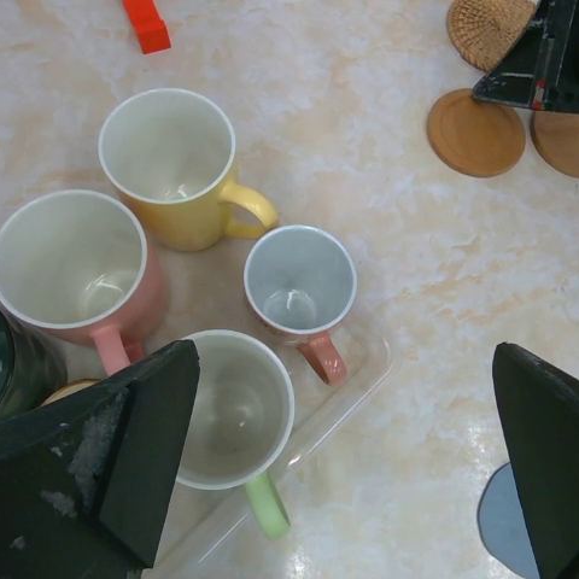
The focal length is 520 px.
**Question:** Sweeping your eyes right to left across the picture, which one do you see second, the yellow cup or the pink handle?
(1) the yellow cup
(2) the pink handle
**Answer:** (1)

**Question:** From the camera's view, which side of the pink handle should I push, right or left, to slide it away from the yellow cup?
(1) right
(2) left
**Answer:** (2)

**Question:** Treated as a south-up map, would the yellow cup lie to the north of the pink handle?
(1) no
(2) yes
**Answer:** (1)

